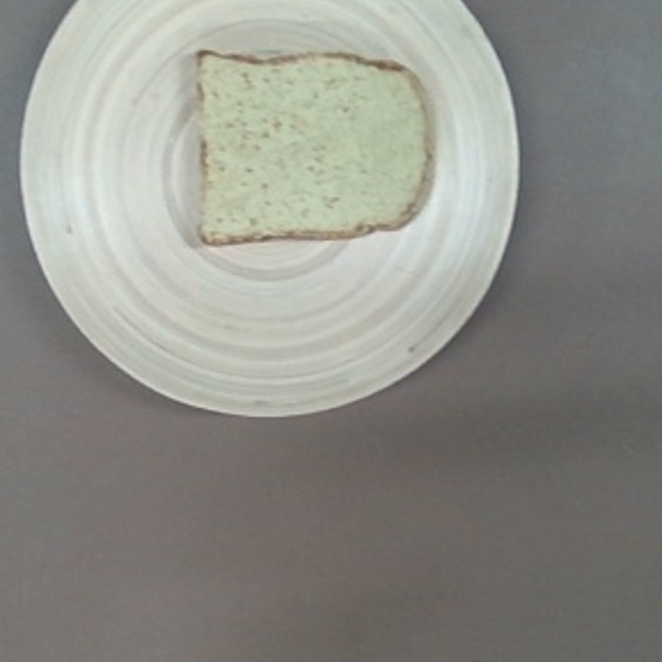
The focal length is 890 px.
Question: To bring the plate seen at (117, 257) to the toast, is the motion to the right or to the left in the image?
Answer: right

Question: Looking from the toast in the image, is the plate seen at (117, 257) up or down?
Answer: down

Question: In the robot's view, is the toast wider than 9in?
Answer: nope

